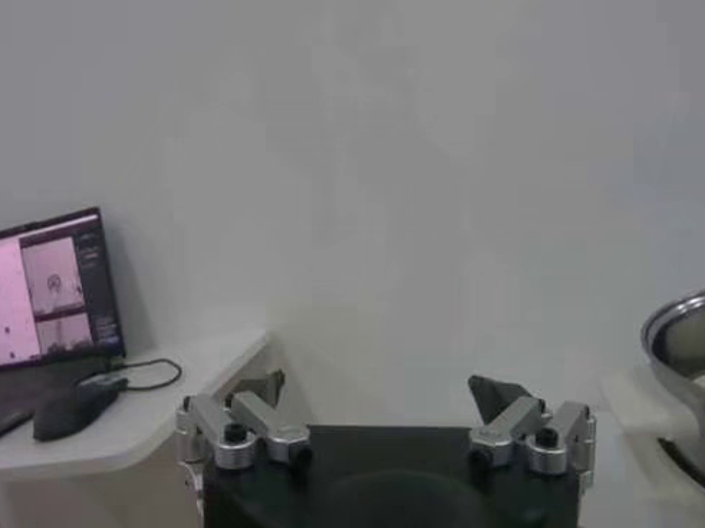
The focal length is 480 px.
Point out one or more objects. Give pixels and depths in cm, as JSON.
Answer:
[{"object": "laptop", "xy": [22, 304], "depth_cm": 83.1}]

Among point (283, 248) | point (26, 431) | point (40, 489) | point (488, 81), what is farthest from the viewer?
point (40, 489)

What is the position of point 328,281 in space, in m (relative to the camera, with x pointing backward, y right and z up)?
(-0.743, -0.038, -0.028)

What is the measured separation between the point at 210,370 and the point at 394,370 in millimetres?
278

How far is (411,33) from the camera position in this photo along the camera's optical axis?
0.67 metres

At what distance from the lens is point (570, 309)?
67.0 cm

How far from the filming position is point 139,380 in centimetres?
64.6

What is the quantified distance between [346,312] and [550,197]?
13.46 inches

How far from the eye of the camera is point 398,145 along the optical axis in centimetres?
69.4

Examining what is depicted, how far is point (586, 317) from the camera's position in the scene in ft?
2.19

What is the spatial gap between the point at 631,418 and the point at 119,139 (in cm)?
81.1

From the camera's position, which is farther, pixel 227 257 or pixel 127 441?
pixel 227 257

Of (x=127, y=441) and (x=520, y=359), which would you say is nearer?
(x=127, y=441)

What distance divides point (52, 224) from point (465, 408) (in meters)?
0.75

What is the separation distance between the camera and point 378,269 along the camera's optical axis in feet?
2.37

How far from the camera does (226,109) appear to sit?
29.34 inches

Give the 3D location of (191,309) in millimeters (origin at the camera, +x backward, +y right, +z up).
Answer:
(-803, -272, -77)

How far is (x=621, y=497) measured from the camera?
1.640 feet
